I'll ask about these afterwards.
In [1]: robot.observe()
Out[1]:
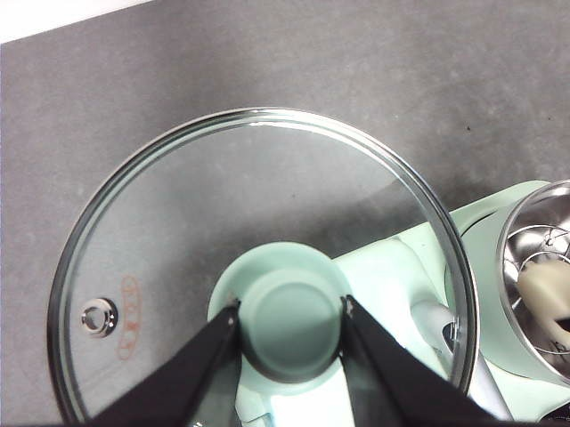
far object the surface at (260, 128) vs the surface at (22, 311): The surface at (22, 311)
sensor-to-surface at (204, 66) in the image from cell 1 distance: 472 millimetres
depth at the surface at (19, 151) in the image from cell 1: 429 millimetres
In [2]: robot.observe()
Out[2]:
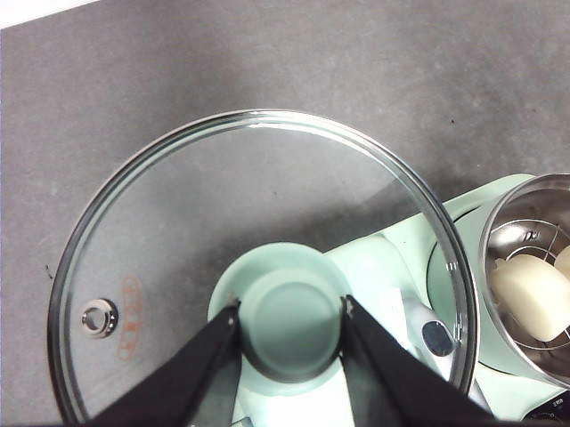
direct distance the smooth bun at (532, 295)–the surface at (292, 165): 250 millimetres
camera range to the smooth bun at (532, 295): 297 millimetres
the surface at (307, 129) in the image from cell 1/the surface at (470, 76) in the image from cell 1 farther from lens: The surface at (470, 76) in the image from cell 1
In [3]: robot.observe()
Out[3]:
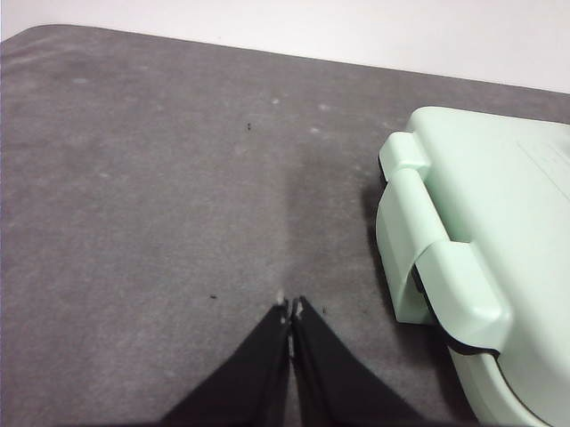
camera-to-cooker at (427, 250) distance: 212 millimetres
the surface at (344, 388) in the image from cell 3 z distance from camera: 74 millimetres
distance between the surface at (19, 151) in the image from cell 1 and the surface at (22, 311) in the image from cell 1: 168 millimetres
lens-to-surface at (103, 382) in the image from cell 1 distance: 149 millimetres
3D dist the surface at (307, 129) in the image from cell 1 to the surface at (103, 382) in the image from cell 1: 124 millimetres
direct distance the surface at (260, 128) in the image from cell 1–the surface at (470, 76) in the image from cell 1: 422 millimetres
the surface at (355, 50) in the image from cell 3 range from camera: 665 millimetres
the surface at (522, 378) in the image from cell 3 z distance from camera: 167 millimetres
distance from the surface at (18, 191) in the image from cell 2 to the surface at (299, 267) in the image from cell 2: 403 millimetres
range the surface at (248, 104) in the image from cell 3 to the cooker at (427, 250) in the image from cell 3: 344 millimetres
